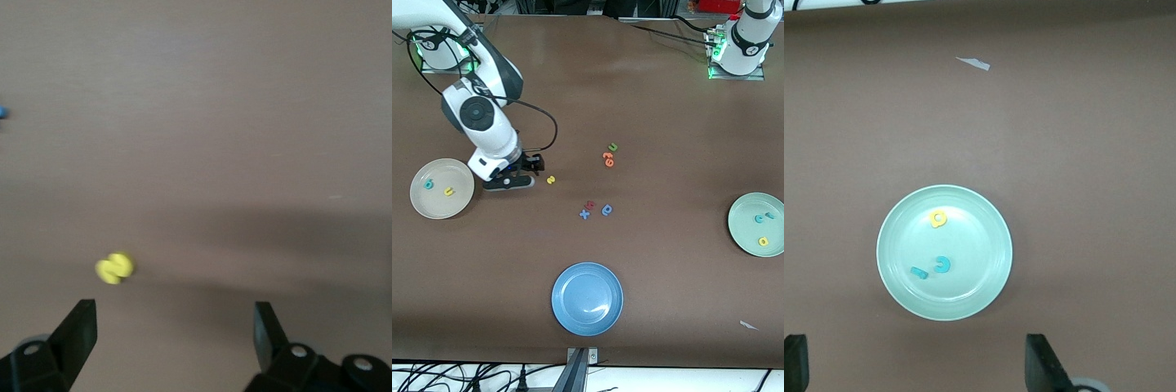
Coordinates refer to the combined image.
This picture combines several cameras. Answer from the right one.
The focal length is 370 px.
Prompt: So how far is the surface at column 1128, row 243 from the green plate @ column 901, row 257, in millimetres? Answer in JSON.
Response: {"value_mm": 340}

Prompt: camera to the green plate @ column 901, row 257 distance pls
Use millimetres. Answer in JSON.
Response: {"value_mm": 544}

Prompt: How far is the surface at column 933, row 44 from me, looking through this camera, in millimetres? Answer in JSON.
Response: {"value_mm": 573}

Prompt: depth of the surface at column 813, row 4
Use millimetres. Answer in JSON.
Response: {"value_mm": 559}

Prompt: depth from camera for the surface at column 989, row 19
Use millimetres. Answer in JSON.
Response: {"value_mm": 579}

